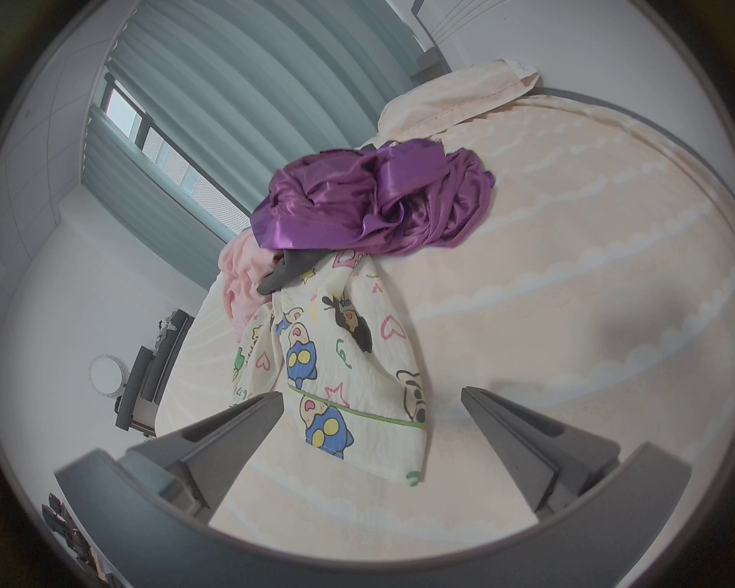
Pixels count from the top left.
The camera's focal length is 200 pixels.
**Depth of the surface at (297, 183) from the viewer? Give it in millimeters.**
In camera coordinates, the surface at (297, 183) has a depth of 218 mm.

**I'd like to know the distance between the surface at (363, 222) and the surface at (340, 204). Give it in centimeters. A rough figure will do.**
Taking depth into account, the surface at (363, 222) and the surface at (340, 204) are 3 cm apart.

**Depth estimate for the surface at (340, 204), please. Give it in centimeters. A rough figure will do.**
The range from the camera to the surface at (340, 204) is 20 cm.

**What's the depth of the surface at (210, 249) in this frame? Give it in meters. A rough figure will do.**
Looking through the camera, the surface at (210, 249) is about 1.80 m away.

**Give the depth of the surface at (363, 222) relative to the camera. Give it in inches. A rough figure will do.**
The estimated depth of the surface at (363, 222) from the camera is 8 in.

